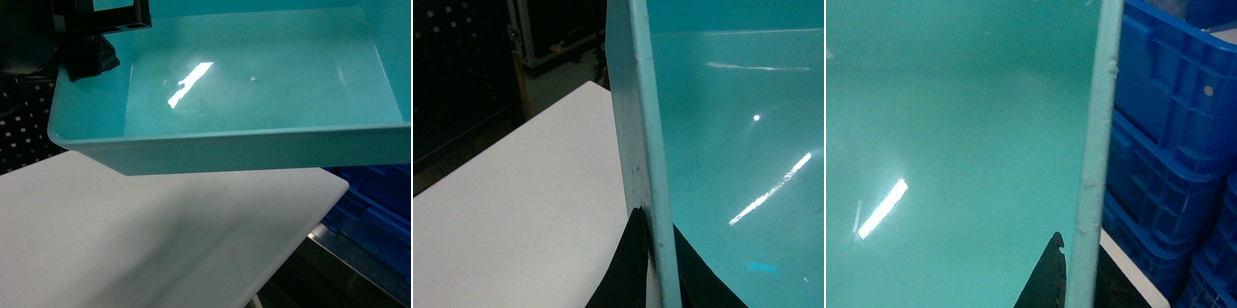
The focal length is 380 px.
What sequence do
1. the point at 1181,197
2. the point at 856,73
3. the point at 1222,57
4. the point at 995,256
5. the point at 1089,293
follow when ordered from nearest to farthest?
the point at 1089,293 → the point at 995,256 → the point at 856,73 → the point at 1222,57 → the point at 1181,197

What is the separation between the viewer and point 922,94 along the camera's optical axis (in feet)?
0.610

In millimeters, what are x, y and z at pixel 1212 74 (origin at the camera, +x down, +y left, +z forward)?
(-75, -170, 353)

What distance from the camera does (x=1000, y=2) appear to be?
0.184m

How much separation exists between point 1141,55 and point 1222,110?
0.356 feet

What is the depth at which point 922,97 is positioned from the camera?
0.185 meters

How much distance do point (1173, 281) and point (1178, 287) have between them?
0.089ft

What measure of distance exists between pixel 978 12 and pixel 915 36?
3.5 cm

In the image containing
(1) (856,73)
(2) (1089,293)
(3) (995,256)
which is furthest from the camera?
(1) (856,73)

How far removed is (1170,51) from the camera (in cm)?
39.0

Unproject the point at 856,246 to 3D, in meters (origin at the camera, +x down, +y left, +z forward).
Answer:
(0.042, 0.078, 0.171)

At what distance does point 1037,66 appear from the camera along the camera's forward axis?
173 millimetres

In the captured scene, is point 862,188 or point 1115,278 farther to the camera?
point 862,188

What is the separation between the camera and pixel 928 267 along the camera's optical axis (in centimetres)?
15.9

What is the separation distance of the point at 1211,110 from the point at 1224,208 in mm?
147

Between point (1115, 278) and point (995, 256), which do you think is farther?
point (995, 256)

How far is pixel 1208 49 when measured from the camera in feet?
1.123

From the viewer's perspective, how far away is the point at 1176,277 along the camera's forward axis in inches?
23.22

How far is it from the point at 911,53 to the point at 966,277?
113 millimetres

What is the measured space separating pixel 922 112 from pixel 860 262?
7.3cm

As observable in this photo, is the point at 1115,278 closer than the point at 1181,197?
Yes

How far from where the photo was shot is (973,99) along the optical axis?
0.583 ft

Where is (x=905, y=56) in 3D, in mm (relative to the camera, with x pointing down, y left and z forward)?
(-49, 63, 193)
